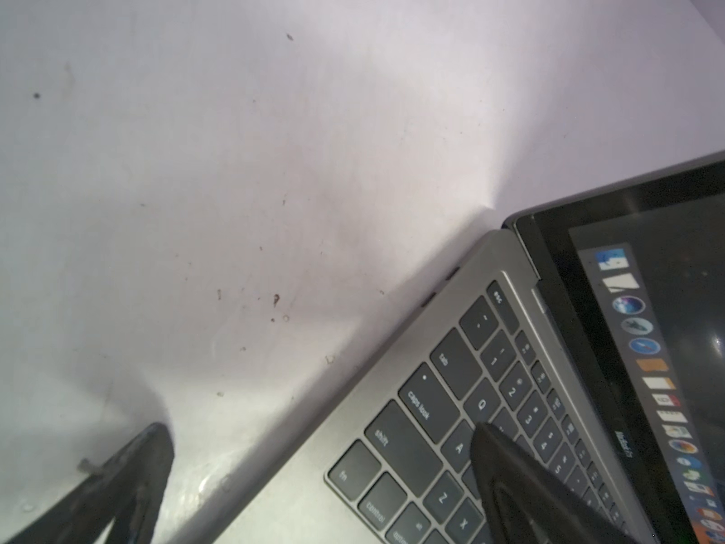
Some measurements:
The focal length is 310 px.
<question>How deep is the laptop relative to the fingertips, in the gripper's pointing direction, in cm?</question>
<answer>About 5.1 centimeters, forward only.</answer>
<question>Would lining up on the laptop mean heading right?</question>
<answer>Yep</answer>
